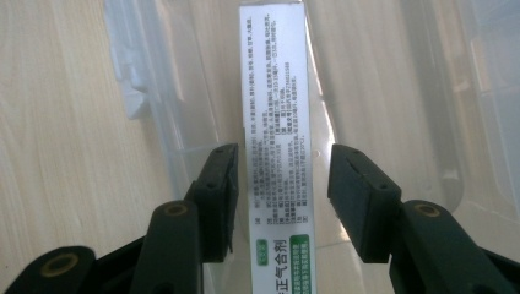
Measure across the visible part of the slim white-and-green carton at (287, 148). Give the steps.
True span: about 2.6 cm
Opposite edges: (246, 150), (310, 147)
Span in pixels = sqrt((310 - 246)^2 + (150 - 147)^2) = 64 px
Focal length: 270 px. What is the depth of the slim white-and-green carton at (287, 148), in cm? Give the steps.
Distance = focal length * true span / span in pixels = 270 * 2.6 / 64 = 11.0 cm
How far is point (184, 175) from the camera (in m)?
0.21
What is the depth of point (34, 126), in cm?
21.0
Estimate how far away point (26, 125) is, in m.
0.21
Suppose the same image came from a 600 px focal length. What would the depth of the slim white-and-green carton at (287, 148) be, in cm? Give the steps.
Distance = focal length * true span / span in pixels = 600 * 2.6 / 64 = 24.4 cm
